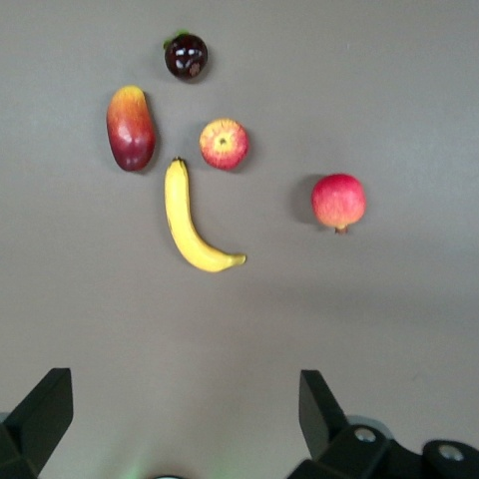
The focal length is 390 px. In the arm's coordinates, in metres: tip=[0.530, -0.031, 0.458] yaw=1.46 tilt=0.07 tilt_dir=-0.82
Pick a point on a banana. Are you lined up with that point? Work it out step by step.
Banana: at (187, 225)
Spot straight below the gripper: (217, 240)
Error right in the picture ≈ -0.045 m
Error up in the picture ≈ 0.029 m
Picture right, in the arm's axes = (cos(yaw), sin(yaw)) = (cos(1.46), sin(1.46)) = (0.111, 0.994)
Picture up, in the arm's axes = (-sin(yaw), cos(yaw)) = (-0.994, 0.111)
Move = error right × picture right + error up × picture up = -0.045 × (0.111, 0.994) + 0.029 × (-0.994, 0.111) = (-0.034, -0.042) m
Target = tip + move = (0.530, -0.031) + (-0.034, -0.042) = (0.496, -0.073) m
Distance to move = √((-0.034)² + (-0.042)²) = 0.054 m
Lined up (within 0.02 m)? 0.054 ≥ 0.02, so no
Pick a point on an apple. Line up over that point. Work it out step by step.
Apple: at (224, 144)
Spot straight below the gripper: (217, 240)
Error right in the picture ≈ 0.013 m
Error up in the picture ≈ 0.144 m
Picture right, in the arm's axes = (cos(yaw), sin(yaw)) = (cos(1.46), sin(1.46)) = (0.111, 0.994)
Picture up, in the arm's axes = (-sin(yaw), cos(yaw)) = (-0.994, 0.111)
Move = error right × picture right + error up × picture up = 0.013 × (0.111, 0.994) + 0.144 × (-0.994, 0.111) = (-0.142, 0.029) m
Target = tip + move = (0.530, -0.031) + (-0.142, 0.029) = (0.388, -0.002) m
Distance to move = √((-0.142)² + 0.029²) = 0.145 m
Lined up already (within 0.02 m)? 0.145 ≥ 0.02, so no
